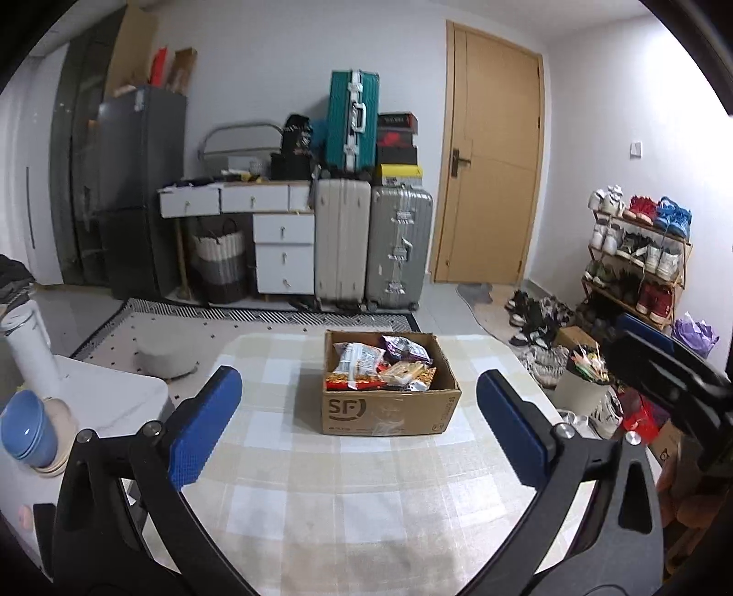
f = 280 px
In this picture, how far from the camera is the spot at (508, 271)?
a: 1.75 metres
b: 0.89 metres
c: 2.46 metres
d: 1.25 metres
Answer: c
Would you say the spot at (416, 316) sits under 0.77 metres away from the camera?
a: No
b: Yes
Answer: a
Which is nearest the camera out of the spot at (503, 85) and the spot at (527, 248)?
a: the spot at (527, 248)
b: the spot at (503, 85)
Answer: b
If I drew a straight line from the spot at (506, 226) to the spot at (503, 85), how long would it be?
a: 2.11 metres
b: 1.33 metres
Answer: b
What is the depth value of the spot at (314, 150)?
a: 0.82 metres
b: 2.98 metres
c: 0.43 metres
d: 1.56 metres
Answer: d
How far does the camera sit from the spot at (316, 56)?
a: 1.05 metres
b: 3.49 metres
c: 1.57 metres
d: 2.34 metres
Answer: c
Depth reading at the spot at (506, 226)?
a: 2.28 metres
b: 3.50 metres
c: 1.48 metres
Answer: a
